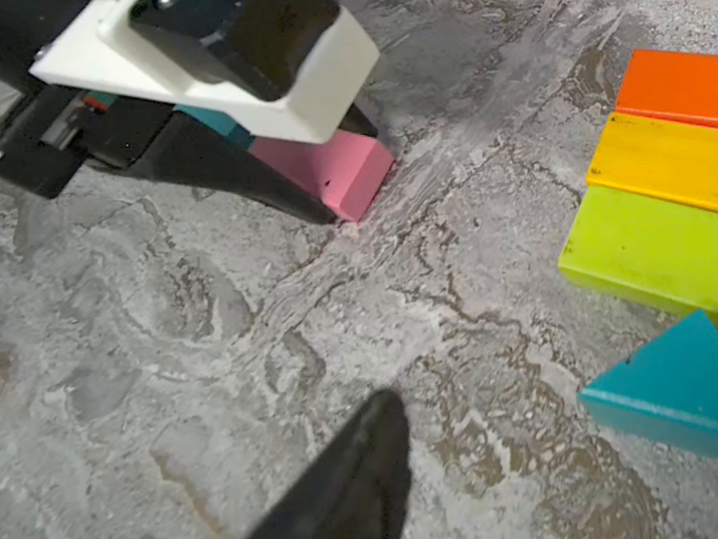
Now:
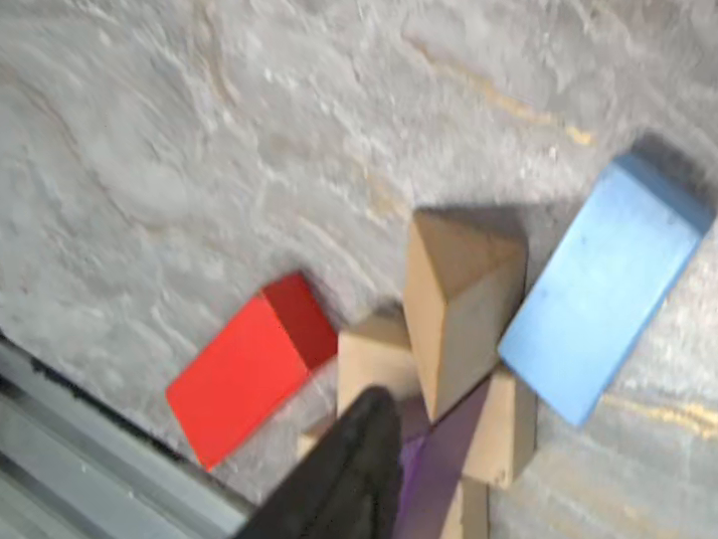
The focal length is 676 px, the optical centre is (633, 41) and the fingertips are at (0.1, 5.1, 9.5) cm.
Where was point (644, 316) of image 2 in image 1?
out of view
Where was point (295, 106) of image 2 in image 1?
[10, 520]
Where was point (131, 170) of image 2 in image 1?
out of view
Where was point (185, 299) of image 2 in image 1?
out of view
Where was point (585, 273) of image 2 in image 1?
out of view
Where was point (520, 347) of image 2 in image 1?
out of view
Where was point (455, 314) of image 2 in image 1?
out of view
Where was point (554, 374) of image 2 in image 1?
out of view
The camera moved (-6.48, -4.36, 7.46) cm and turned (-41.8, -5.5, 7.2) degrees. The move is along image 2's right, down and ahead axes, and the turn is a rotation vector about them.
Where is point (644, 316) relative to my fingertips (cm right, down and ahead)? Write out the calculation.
Same point in image 1: out of view, so can't triangulate
Depth ≈ 16.9 cm
Right of the camera ≈ 0.3 cm
Down from the camera ≈ 6.4 cm
From the fingertips = (right, down, depth) − fingertips = (0.3, 6.4, 16.9) − (0.1, 5.1, 9.5) = (0.2, 1.3, 7.4) cm
Between the fingers? no
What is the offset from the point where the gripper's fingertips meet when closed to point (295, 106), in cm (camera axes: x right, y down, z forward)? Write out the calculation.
Same point in image 1: (10, 520)
Lens distortion: small, but non-square pixels can throw off triangulation
Depth ≈ 22.0 cm
Right of the camera = (x − centre x) × depth / focal length = (295 − 633) × 22.0 / 676 = -11.0 cm
Down from the camera = (y − centre y) × depth / focal length = (106 − 41) × 22.0 / 676 = 2.1 cm
From the fingertips = (right, down, depth) − fingertips = (-11.0, 2.1, 22.0) − (0.1, 5.1, 9.5) = (-11.1, -3.0, 12.5) cm
Between the fingers? no
